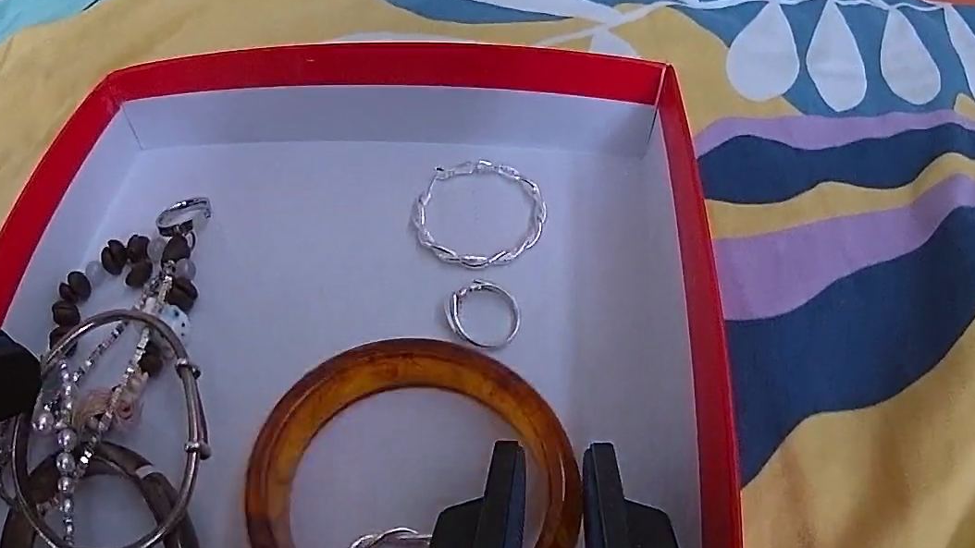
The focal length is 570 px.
Input: check: width of the jewelry at (471, 165) < 0.8 inches?
Output: No
Input: what is distance of the jewelry at (471, 165) to the camera
Report lengths in inches. Round it.
Output: 7 inches
